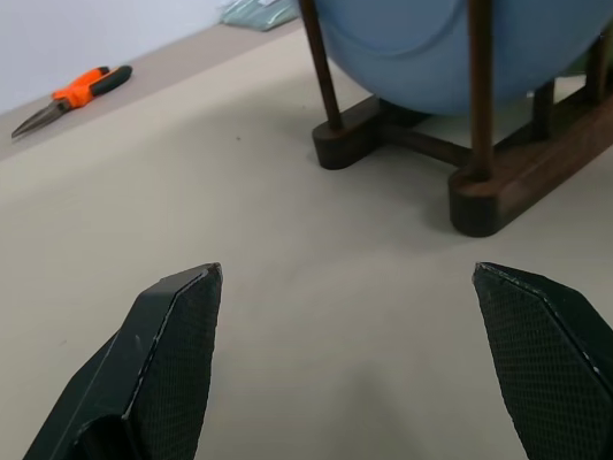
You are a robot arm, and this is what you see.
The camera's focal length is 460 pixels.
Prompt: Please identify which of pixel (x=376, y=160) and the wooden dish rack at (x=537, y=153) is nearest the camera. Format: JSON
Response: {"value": "wooden dish rack at (x=537, y=153)"}

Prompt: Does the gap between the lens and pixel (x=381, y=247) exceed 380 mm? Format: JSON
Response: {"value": false}

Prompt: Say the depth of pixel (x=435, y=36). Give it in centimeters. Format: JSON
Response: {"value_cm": 16.4}

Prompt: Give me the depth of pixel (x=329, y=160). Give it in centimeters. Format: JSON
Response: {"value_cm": 24.1}

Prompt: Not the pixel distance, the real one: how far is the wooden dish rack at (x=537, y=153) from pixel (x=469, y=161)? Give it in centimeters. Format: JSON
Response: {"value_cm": 3.0}

